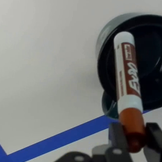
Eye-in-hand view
**Question:** Any idea how wide the marker at pixel x=128, y=68 is, in cm? Tell me briefly.
**Answer:** Somewhere near 1.8 centimetres.

**Question:** Compute the depth of the marker at pixel x=128, y=68 in camera coordinates. In cm, please. Tell me briefly.
**Answer:** Roughly 21.4 centimetres.

